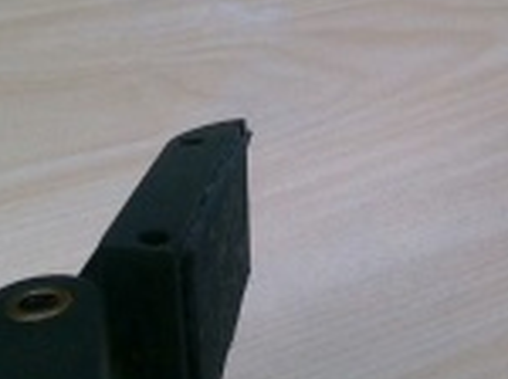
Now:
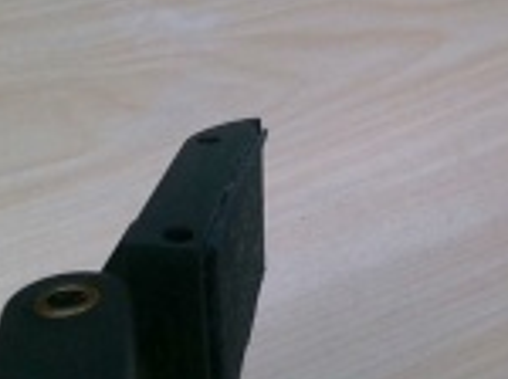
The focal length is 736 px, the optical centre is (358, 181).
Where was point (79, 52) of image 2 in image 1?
[148, 40]
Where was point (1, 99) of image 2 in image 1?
[76, 82]
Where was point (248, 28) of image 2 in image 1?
[309, 23]
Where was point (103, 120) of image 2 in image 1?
[172, 105]
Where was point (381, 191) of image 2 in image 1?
[436, 183]
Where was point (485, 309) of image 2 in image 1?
out of view
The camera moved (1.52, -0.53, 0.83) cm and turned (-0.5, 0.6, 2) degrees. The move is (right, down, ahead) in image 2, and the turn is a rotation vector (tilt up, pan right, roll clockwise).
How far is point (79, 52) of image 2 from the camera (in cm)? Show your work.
Match in image 1: (148, 40)
Lens distortion: small
With the camera's turn undone = (148, 40) rotated by (0.5, -0.6, -2) degrees = (134, 40)
Shift in x = 134 - 79 = 55 px
Pixels from centre = 134 - 358 = -224 px
Depth = (focal length · move right - pixels from centre · move ahead) / shift = (736 · 1.52 - (-224) · 0.83) / 55 = (1118.72 - (-185.92)) / 55 = 1304.64 / 55 = 23.7 cm
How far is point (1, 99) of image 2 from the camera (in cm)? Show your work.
Match in image 1: (76, 82)
Lens distortion: small
With the camera's turn undone = (76, 82) rotated by (0.5, -0.6, -2) degrees = (63, 85)
Shift in x = 63 - 1 = 62 px
Pixels from centre = 63 - 358 = -295 px
Depth = (focal length · move right - pixels from centre · move ahead) / shift = (736 · 1.52 - (-295) · 0.83) / 62 = (1118.72 - (-244.85)) / 62 = 1363.57 / 62 = 22.0 cm
